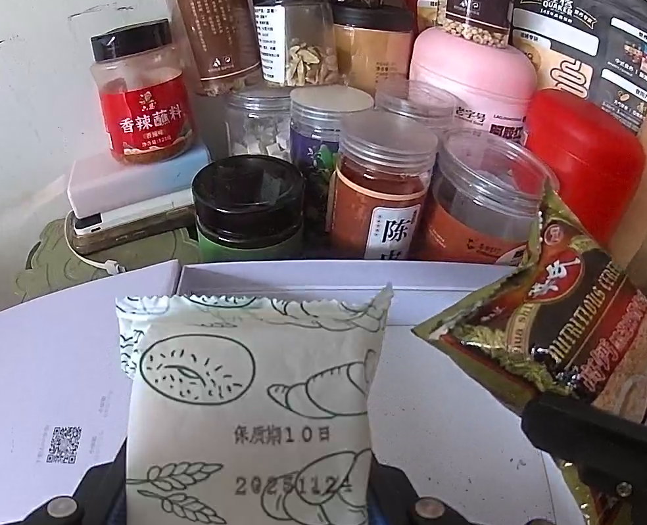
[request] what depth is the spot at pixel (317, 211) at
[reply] Roughly 30.1 centimetres.
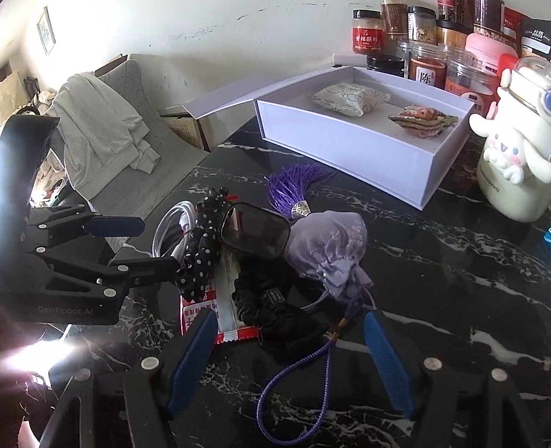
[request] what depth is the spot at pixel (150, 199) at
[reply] Roughly 74.6 centimetres.
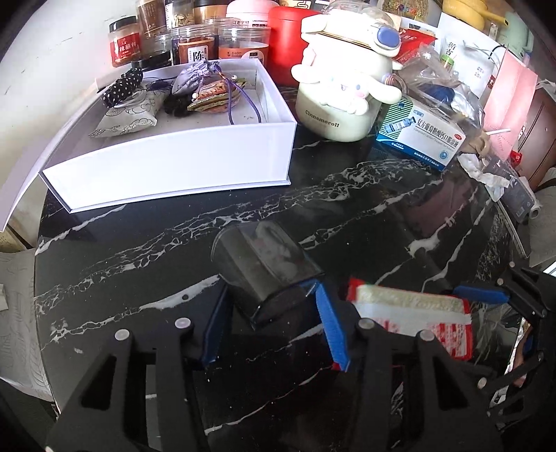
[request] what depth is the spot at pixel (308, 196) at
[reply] Roughly 17.8 centimetres.
